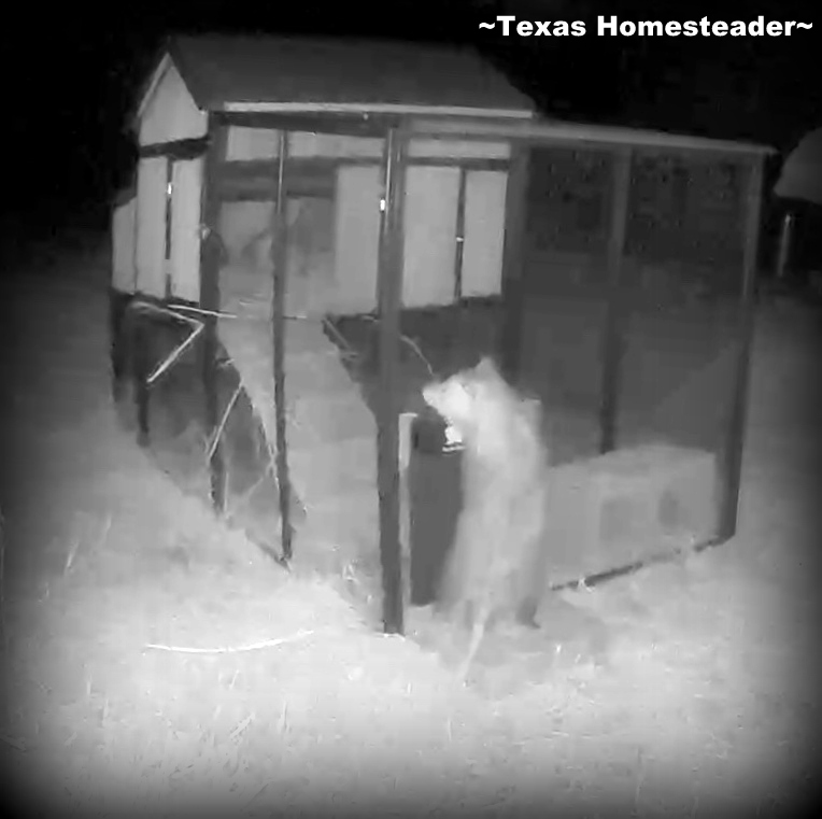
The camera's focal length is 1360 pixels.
[request] In the real world, how long is the concrete block in centimeters?
[reply] 37 centimetres.
[request] Would you mind estimating how wide the chicken coop is in centimeters?
[reply] 127 centimetres.
[request] I'm about to grab the corner post seen at (390, 377). How wide is it in centimeters?
[reply] 3 centimetres.
[request] What's the distance from my viewpoint to the chicken coop in centimeters?
[reply] 265 centimetres.
